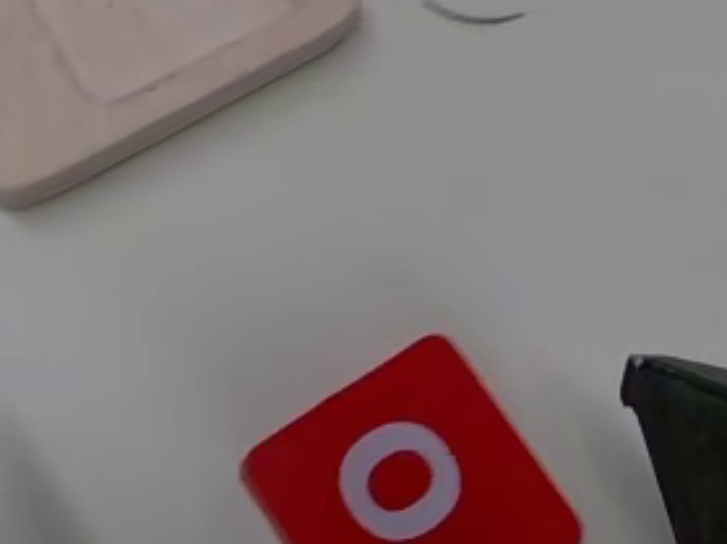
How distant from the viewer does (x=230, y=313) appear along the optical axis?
13.6 centimetres

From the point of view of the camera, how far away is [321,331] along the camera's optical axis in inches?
5.42

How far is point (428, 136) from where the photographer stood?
15.1cm

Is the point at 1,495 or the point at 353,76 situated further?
the point at 353,76

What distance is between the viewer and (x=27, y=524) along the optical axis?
12.2 cm

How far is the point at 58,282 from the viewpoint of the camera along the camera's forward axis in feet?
0.437

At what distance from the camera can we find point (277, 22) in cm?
14.6

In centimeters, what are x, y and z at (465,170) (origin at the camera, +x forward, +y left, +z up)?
(15.0, -1.4, 1.4)

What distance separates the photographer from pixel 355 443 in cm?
12.5

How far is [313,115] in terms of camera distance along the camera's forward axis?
0.148 metres

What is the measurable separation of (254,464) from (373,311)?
2.8 cm

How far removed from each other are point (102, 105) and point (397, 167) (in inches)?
1.66

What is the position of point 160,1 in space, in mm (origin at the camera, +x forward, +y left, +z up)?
(145, 29, 39)

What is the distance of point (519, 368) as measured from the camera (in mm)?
141

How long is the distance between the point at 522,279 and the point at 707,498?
0.179ft

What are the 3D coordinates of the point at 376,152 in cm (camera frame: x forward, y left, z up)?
(14.8, -0.1, 1.7)

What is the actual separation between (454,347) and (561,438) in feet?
0.064

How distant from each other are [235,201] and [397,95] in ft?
0.095
